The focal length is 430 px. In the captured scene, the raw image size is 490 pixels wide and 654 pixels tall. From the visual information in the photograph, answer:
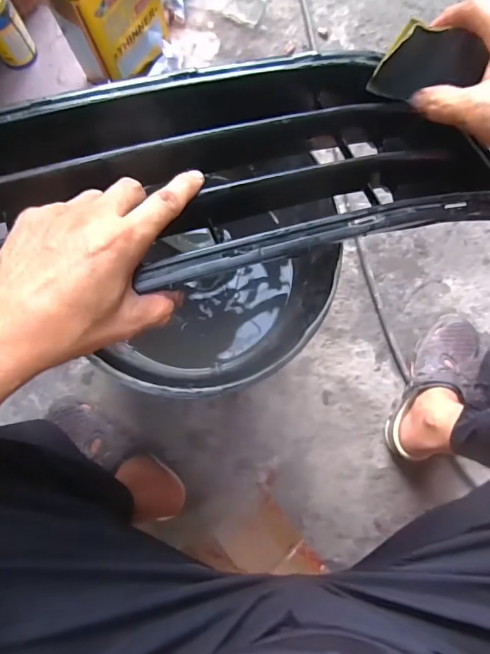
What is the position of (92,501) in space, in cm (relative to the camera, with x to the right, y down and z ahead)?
(-17.0, 19.2, 48.5)

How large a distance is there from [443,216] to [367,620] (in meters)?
0.366

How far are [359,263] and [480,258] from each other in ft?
0.780

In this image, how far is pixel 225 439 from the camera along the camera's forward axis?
75.8 centimetres

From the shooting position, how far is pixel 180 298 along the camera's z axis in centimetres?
31.5

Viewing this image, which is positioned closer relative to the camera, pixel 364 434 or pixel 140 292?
pixel 140 292

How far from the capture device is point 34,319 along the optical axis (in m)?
0.230

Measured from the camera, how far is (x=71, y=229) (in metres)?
0.249

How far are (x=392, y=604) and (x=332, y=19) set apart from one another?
968mm

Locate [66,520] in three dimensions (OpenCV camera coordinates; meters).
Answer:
(-0.183, 0.196, 0.447)

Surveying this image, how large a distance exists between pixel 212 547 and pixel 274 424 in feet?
0.794

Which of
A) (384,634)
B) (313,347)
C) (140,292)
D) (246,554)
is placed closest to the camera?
(140,292)

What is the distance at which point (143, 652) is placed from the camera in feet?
1.286

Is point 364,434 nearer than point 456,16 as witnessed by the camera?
No

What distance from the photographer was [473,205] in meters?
0.379

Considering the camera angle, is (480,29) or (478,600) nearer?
(480,29)

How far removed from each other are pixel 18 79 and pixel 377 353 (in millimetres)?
863

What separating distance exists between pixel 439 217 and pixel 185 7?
0.753m

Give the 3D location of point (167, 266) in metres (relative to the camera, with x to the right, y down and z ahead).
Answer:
(-0.055, -0.043, 0.300)

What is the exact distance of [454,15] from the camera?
0.991 feet

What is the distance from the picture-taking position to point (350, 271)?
82.8cm

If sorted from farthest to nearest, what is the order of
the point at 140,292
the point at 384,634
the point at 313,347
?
1. the point at 313,347
2. the point at 384,634
3. the point at 140,292

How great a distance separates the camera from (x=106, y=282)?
24.9 centimetres
